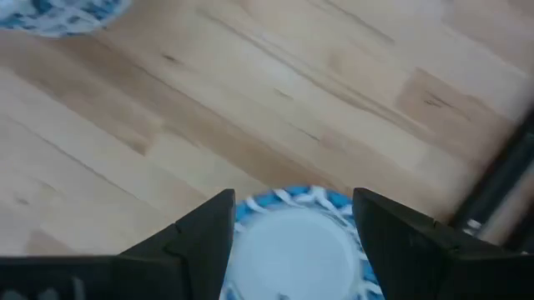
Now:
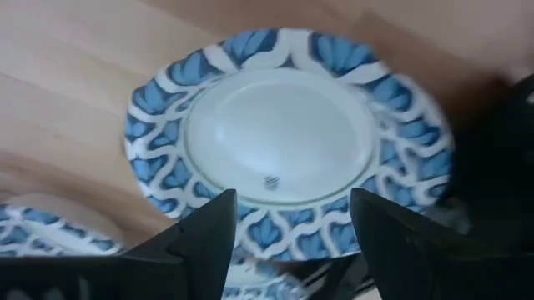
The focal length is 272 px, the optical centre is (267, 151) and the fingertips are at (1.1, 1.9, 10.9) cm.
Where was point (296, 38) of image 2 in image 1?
[318, 190]
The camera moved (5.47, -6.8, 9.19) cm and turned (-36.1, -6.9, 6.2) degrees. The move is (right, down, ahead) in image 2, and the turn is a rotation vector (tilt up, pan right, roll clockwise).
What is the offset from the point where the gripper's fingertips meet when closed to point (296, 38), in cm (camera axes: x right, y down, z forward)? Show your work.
In image 1: (318, 190)
Lens distortion: small
Without the rotation = (318, 190) rotated by (36.1, 6.9, -6.2) degrees = (357, -4)
Shift in x = 357 - 296 = 61 px
Pixels from centre = 357 - 267 = 90 px
Depth = (focal length * move right - pixels from centre * move ahead) / shift = (272 * 5.47 - 90 * 9.19) / 61 = (1487.84 - 827.1) / 61 = 660.74 / 61 = 10.8 cm
Right of the camera = (x - centre x) * depth / focal length = (296 - 267) * 10.8 / 272 = 1.2 cm
Down from the camera = (y - centre y) * depth / focal length = (38 - 151) * 10.8 / 272 = -4.5 cm
From the fingertips = (right, down, depth) - fingertips = (1.2, -4.5, 10.8) - (1.1, 1.9, 10.9) = (0.1, -6.4, -0.1) cm
Would the fingertips close on that exact spot? no
